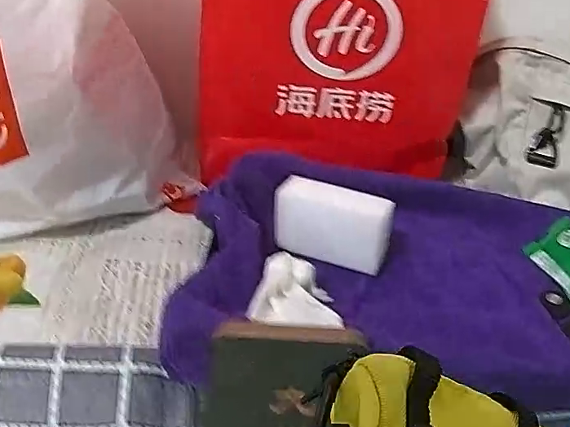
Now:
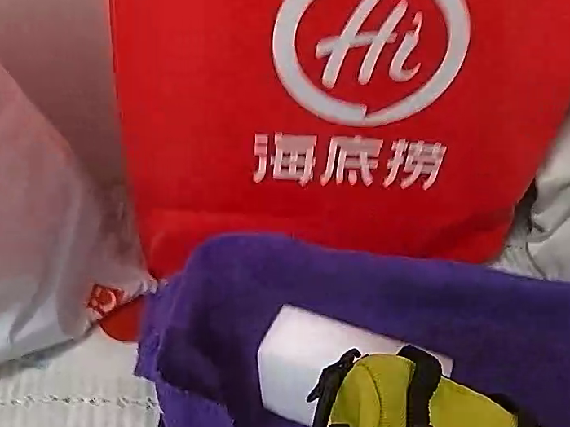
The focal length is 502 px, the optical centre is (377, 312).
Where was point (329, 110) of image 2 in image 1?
[322, 70]
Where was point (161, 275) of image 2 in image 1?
[210, 180]
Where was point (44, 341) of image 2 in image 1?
[132, 205]
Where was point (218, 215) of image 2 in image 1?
[253, 138]
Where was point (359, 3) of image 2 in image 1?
[338, 9]
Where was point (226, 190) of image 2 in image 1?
[259, 118]
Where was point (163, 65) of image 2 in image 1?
[229, 40]
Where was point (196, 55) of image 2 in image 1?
[249, 35]
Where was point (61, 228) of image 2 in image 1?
[154, 135]
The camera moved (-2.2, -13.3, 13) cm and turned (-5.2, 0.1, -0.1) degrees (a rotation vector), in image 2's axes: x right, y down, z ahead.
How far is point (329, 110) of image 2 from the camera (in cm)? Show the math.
Same point in image 1: (322, 70)
Lens distortion: too large to triangulate
Depth ≈ 21.6 cm
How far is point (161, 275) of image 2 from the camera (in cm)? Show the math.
Same point in image 1: (210, 180)
Lens distortion: too large to triangulate
Depth ≈ 28.3 cm
